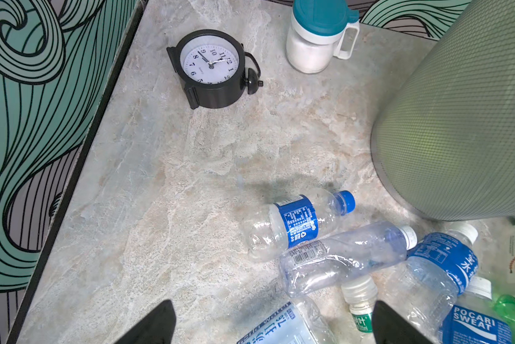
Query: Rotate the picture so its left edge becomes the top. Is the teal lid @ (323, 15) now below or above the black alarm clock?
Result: Below
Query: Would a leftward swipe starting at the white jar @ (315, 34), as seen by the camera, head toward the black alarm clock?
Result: Yes
